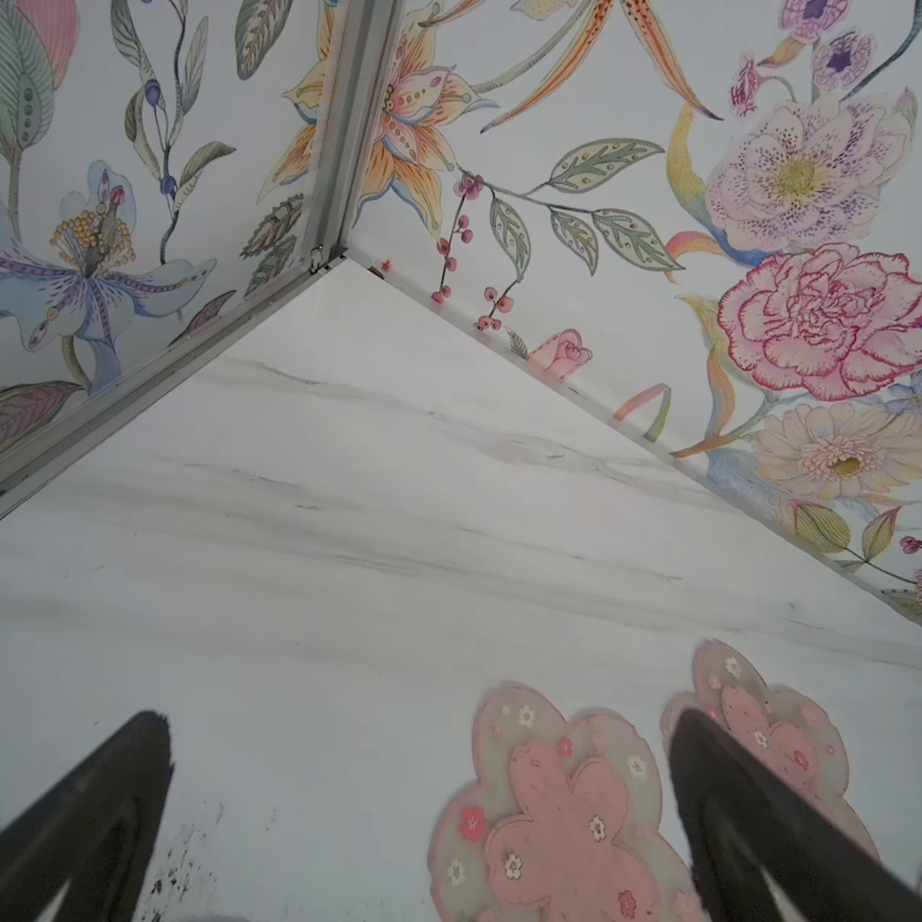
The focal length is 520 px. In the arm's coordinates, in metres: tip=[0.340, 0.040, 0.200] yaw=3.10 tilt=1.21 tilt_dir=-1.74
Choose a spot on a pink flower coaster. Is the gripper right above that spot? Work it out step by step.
Pink flower coaster: at (548, 843)
Going straight down, the gripper lands at: (273, 862)
Gap right in the picture: about 0.140 m
Gap up in the picture: about 0.010 m
Picture right, in the arm's axes = (cos(yaw), sin(yaw)) = (cos(3.10), sin(3.10)) = (-0.999, 0.042)
Picture up, in the arm's axes = (-sin(yaw), cos(yaw)) = (-0.042, -0.999)
Move = gap right * picture right + gap up * picture up = 0.140 * (-0.999, 0.042) + 0.010 * (-0.042, -0.999) = (-0.140, -0.004) m
Target = tip + move = (0.340, 0.040) + (-0.140, -0.004) = (0.200, 0.036) m
Length of the move = sqrt((-0.140)^2 + (-0.004)^2) = 0.140 m
Lined up (within 0.02 m)? 0.140 >= 0.02, so no
